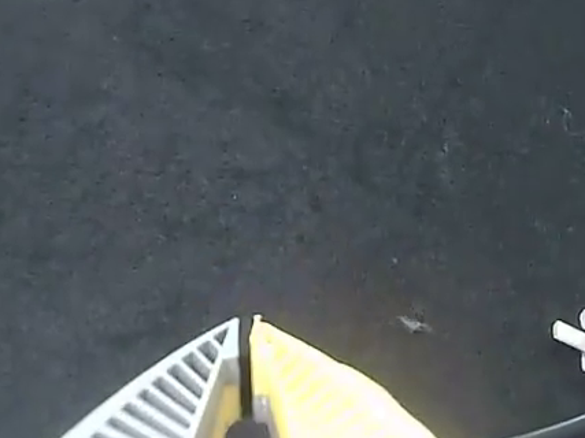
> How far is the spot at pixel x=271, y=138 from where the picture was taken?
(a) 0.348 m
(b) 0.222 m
(b)
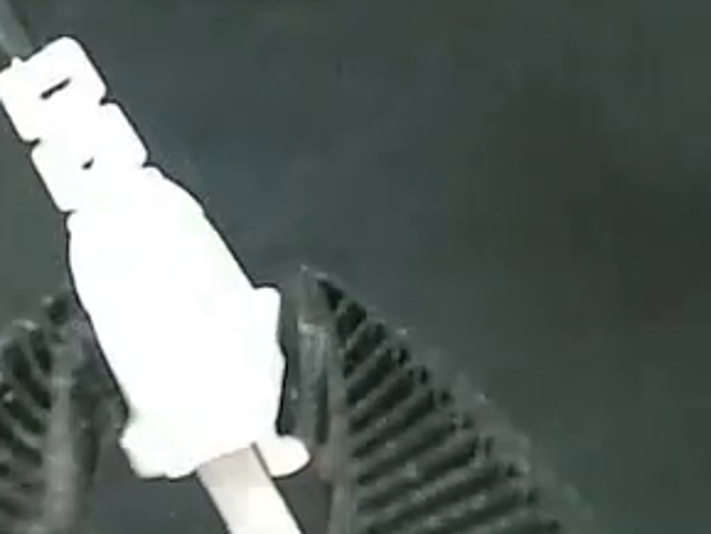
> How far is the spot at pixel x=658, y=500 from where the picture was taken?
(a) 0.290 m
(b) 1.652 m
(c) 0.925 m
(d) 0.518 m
(a)
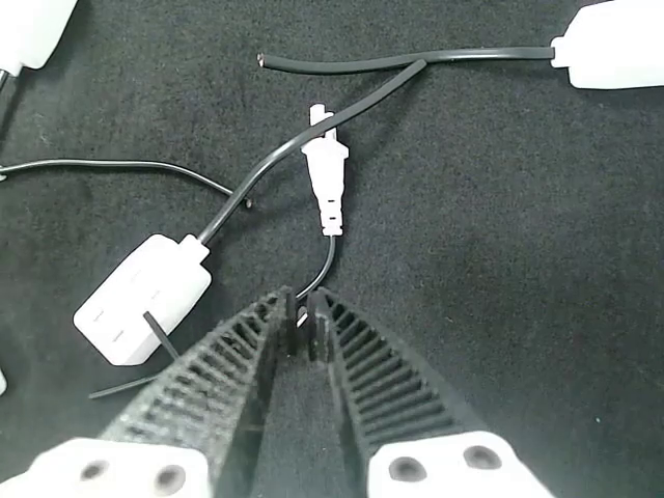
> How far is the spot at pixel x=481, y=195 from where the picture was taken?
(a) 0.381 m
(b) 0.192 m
(b)
